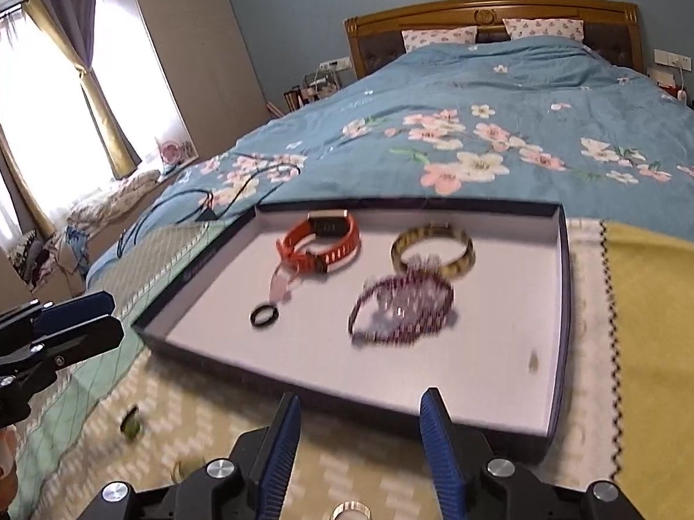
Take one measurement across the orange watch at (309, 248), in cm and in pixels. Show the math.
Actual size ~ 6.8 cm
Edge pixels: (286, 265), (353, 217)
Apparent size = sqrt((353 - 286)**2 + (265 - 217)**2) = 82 px
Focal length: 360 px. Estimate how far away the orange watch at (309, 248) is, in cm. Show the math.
Depth = focal length * actual size / apparent size = 360 * 6.8 / 82 = 29.9 cm
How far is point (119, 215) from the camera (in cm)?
176.0
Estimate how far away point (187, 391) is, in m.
0.23
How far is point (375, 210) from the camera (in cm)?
30.2
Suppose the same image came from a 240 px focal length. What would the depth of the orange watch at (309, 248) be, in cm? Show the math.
Depth = focal length * actual size / apparent size = 240 * 6.8 / 82 = 19.9 cm
